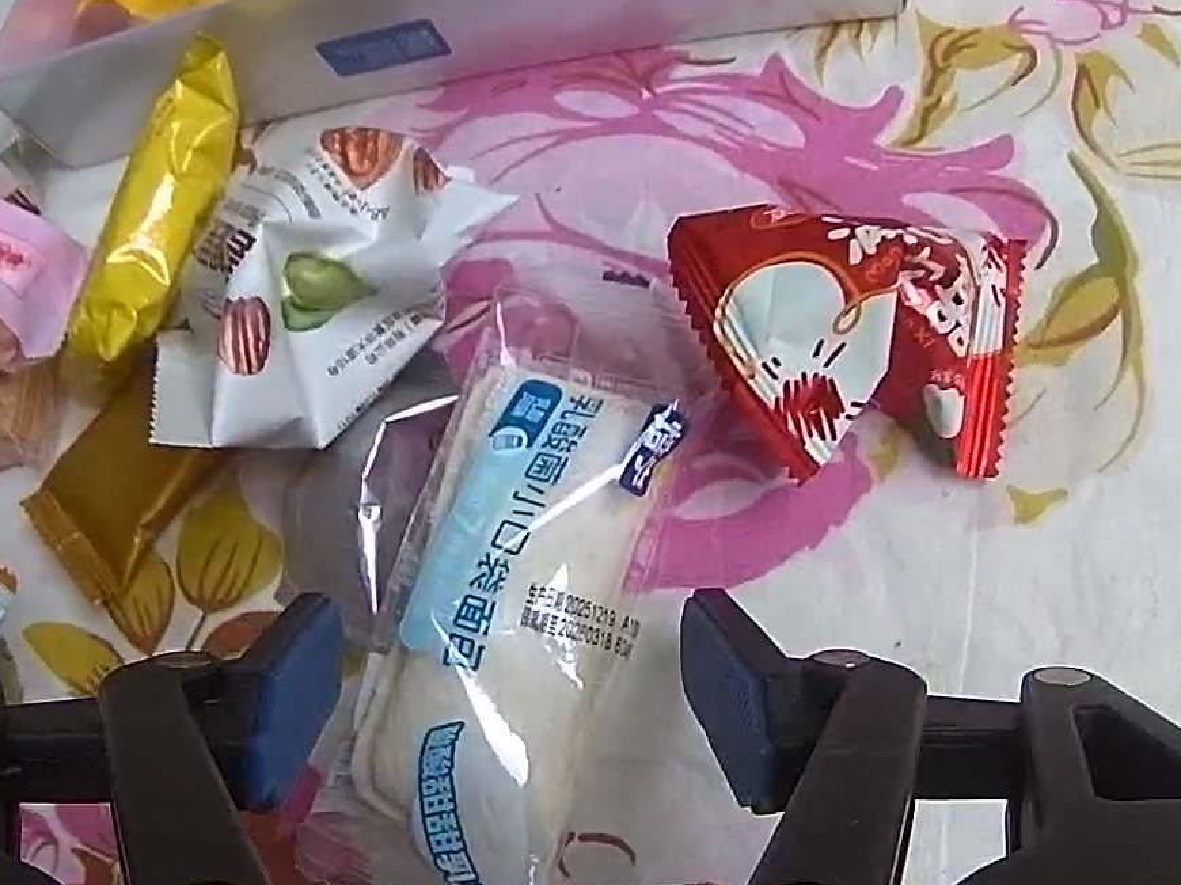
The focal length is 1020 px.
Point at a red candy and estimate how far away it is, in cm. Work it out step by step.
Position in the image: (823, 318)
Edges: (825, 460), (848, 217)
Apparent size = √((848 - 825)² + (460 - 217)²) = 244 px
Actual size ≈ 4.0 cm
Distance = focal length × actual size / apparent size = 1020 × 4.0 / 244 = 16.7 cm
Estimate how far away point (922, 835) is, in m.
0.142
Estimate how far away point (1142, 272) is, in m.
0.169
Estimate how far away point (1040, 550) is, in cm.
15.7
